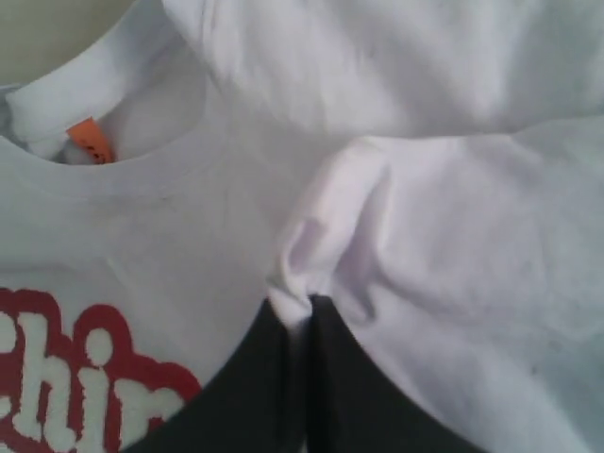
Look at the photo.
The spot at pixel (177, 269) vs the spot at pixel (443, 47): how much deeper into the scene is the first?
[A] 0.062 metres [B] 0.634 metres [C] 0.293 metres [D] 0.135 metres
A
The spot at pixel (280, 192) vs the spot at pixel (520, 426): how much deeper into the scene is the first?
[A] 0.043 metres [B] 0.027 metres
A
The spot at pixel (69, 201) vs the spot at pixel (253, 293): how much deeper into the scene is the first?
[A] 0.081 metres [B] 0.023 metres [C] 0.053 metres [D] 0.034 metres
C
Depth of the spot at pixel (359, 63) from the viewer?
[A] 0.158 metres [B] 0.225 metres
A
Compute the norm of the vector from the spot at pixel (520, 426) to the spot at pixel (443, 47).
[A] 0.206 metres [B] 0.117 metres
B
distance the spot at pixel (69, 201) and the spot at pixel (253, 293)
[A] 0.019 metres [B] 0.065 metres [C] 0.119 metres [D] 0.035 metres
C
